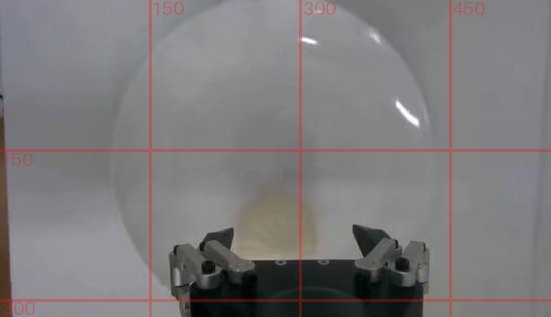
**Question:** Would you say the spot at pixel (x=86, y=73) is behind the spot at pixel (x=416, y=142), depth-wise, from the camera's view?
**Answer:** No

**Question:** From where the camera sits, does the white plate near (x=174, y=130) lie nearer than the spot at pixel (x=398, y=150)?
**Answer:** Yes

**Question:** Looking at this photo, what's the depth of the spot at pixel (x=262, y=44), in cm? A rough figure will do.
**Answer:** 28

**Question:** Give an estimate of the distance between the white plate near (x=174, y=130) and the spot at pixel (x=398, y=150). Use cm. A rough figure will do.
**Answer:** 23

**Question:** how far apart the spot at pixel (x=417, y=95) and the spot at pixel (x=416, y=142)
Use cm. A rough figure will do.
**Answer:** 5

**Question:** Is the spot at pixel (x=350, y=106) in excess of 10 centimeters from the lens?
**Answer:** Yes

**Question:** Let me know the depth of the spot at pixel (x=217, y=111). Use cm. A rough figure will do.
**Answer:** 28

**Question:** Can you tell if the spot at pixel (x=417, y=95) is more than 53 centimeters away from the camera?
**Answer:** No

